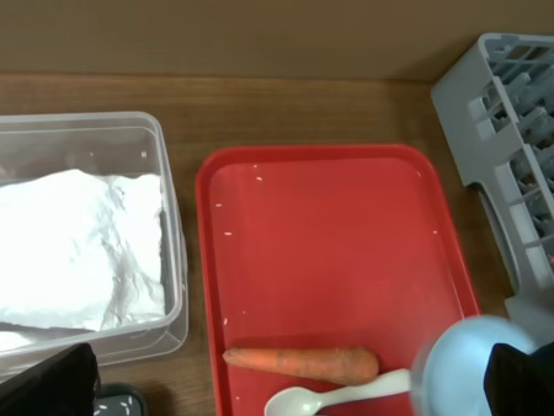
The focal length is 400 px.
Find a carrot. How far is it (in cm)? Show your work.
Location: (339, 364)
Opposite edges: (235, 366), (378, 366)
Size in pixels = 378 - 235 = 143 px
Physical size ≈ 13.5 cm
Distance from the camera = focal length × physical size / size in pixels = 400 × 13.5 / 143 = 37.8 cm
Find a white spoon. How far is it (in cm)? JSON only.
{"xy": [296, 404], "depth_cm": 37.1}
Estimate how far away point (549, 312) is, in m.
0.42
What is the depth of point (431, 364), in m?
0.30
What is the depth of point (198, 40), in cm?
44.2
